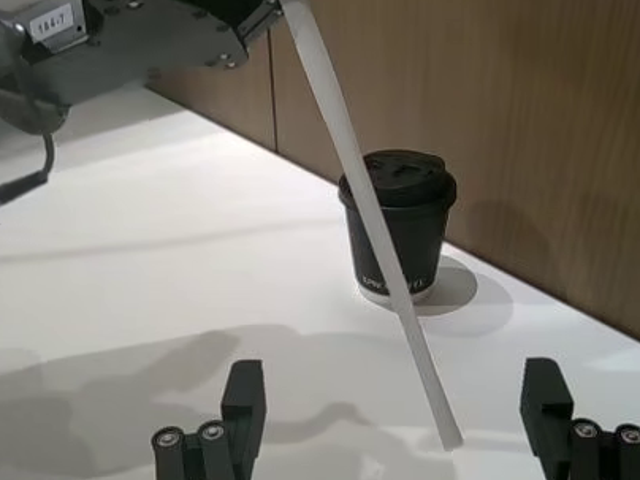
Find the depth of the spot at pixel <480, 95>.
49.2 cm
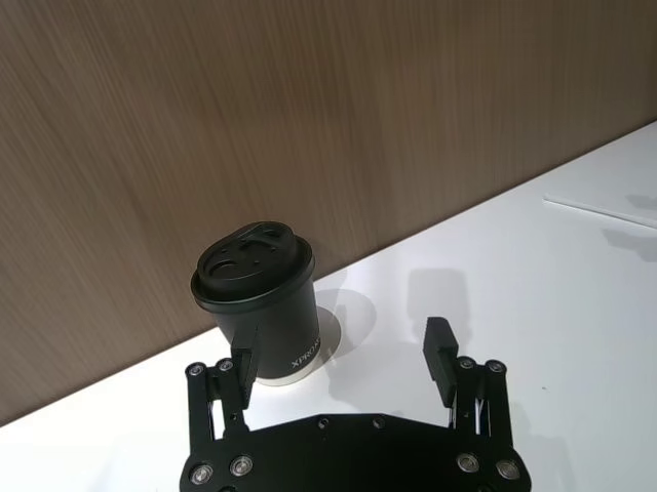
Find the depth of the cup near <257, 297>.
26.0 cm
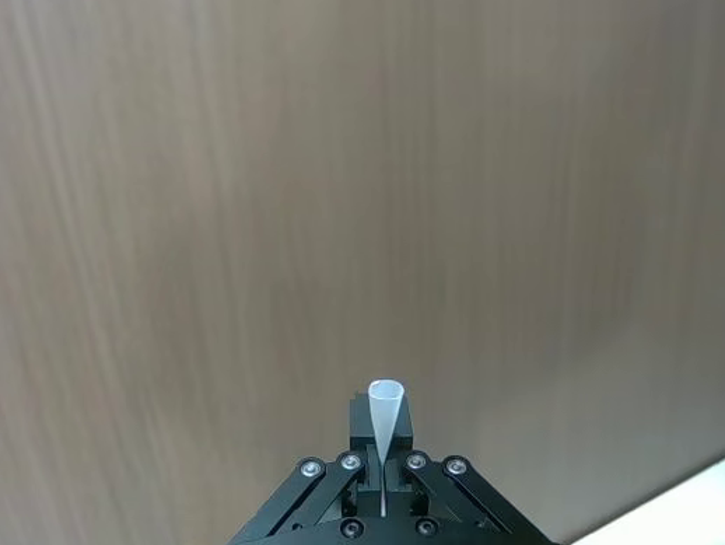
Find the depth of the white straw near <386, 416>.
16.3 cm
